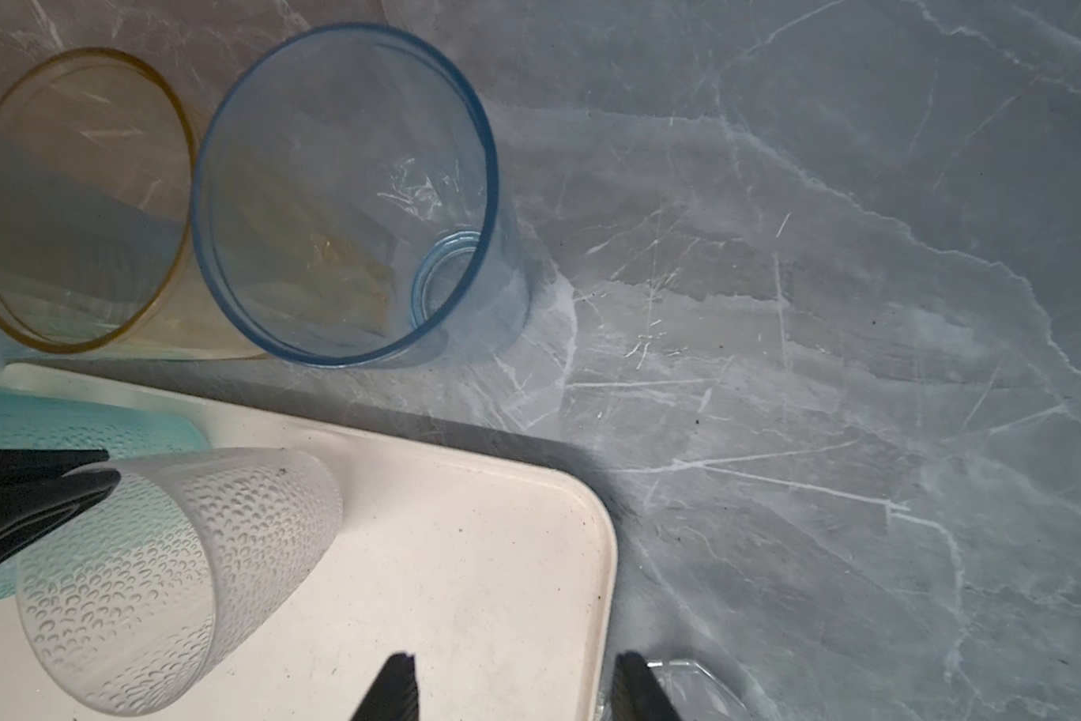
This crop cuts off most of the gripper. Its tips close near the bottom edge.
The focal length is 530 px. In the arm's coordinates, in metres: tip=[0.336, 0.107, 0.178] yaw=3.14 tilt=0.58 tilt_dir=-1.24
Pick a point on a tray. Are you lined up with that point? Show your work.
Tray: at (465, 571)
Going straight down, the gripper lands at: (589, 517)
Error right in the image: about -0.062 m
Error up in the image: about -0.027 m
Image right, in the arm's axes = (cos(yaw), sin(yaw)) = (cos(3.14), sin(3.14)) = (-1.000, 0.002)
Image up, in the arm's axes = (-sin(yaw), cos(yaw)) = (-0.002, -1.000)
Move = error right * image right + error up * image up = -0.062 * (-1.000, 0.002) + (-0.027) * (-0.002, -1.000) = (0.062, 0.027) m
New position = tip + move = (0.336, 0.107) + (0.062, 0.027) = (0.398, 0.134) m
Length of the move = sqrt(0.062^2 + 0.027^2) = 0.068 m
Lined up (within 0.02 m)? 0.068 >= 0.02, so no
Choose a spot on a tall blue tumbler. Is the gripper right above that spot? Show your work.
Tall blue tumbler: at (407, 288)
Going straight down, the gripper lands at: (589, 517)
Error right in the image: about -0.094 m
Error up in the image: about 0.108 m
Image right, in the arm's axes = (cos(yaw), sin(yaw)) = (cos(3.14), sin(3.14)) = (-1.000, 0.002)
Image up, in the arm's axes = (-sin(yaw), cos(yaw)) = (-0.002, -1.000)
Move = error right * image right + error up * image up = -0.094 * (-1.000, 0.002) + 0.108 * (-0.002, -1.000) = (0.094, -0.108) m
New position = tip + move = (0.336, 0.107) + (0.094, -0.108) = (0.430, -0.001) m
Length of the move = sqrt(0.094^2 + (-0.108)^2) = 0.143 m
Lined up (within 0.02 m)? 0.143 >= 0.02, so no
